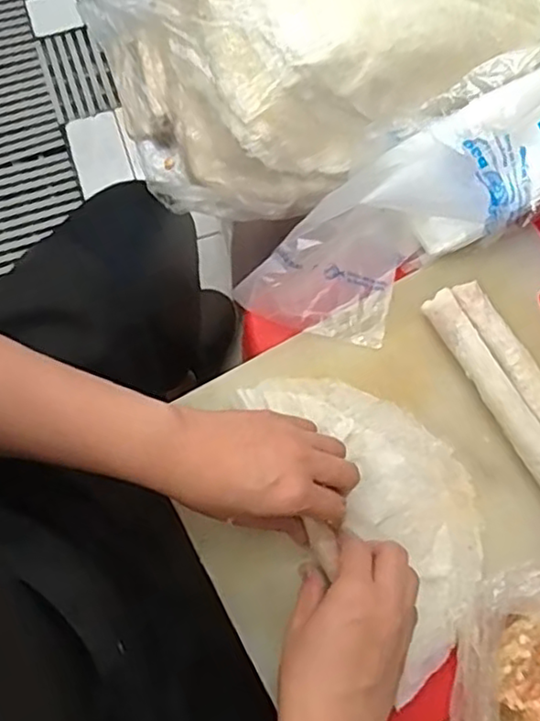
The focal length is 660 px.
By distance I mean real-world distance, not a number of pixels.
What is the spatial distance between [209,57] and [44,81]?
2.883ft

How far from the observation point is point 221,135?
0.565 m

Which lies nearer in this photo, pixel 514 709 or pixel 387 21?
pixel 514 709

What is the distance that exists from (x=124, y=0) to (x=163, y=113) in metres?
0.102

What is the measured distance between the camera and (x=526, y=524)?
53.6 cm

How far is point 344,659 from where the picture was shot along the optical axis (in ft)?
1.334

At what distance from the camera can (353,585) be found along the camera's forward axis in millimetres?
428

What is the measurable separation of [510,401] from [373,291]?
14.2cm

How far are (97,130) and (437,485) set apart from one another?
100.7 cm

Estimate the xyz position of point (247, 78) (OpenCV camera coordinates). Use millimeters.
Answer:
(-19, -238, 544)

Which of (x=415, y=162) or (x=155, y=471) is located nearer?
(x=155, y=471)

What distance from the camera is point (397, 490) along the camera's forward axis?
52.4cm

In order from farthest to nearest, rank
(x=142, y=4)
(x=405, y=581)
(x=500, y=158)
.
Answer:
(x=142, y=4), (x=500, y=158), (x=405, y=581)

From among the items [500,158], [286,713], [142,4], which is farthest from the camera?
[142,4]

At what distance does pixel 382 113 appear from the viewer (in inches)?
21.88

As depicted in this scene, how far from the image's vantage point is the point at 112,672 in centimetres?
41.2

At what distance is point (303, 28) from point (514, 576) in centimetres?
45.2

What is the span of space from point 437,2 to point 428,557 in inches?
17.93

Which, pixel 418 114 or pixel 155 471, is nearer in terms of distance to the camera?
pixel 155 471

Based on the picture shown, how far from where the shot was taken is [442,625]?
50.8 cm

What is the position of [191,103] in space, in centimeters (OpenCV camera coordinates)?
(-7.0, -23.0, 57.7)

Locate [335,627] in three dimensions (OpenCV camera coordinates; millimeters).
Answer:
(41, 164, 415)

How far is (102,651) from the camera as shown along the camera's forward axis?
411 mm
